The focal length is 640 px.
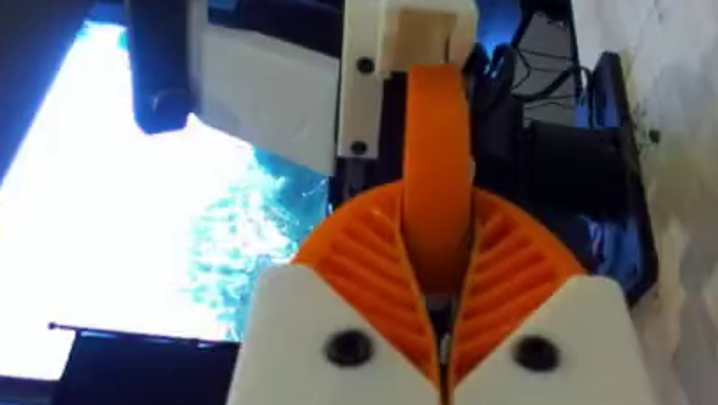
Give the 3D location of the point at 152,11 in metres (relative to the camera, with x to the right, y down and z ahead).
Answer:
(-0.100, -0.094, 0.325)

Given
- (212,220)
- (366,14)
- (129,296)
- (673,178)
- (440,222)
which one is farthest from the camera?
(212,220)

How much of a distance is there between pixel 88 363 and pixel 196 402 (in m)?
0.360

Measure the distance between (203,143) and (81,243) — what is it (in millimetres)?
631

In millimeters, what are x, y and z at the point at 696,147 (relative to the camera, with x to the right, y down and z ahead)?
(188, -31, 341)

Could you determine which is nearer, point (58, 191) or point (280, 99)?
point (280, 99)

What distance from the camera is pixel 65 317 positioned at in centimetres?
248.3

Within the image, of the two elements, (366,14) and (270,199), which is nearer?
(366,14)

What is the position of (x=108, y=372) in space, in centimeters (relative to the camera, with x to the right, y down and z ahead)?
(-73.0, 49.9, 201.1)

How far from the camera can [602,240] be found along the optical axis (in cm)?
43.9

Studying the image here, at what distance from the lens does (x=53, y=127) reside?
281.5cm

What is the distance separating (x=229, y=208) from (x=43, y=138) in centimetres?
80.0

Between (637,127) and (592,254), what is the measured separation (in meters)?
0.095

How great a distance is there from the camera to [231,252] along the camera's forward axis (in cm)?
268.6

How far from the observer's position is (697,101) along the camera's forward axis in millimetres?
344

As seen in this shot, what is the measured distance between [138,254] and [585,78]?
237.2cm

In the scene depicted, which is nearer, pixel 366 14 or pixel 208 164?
pixel 366 14

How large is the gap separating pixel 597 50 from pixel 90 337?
1.971 m

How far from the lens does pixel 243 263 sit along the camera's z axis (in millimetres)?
2672

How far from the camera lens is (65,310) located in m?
2.496

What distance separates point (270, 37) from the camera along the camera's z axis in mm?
338

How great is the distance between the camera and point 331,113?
12.32 inches

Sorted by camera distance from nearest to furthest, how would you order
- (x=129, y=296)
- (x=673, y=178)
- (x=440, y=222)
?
(x=440, y=222)
(x=673, y=178)
(x=129, y=296)
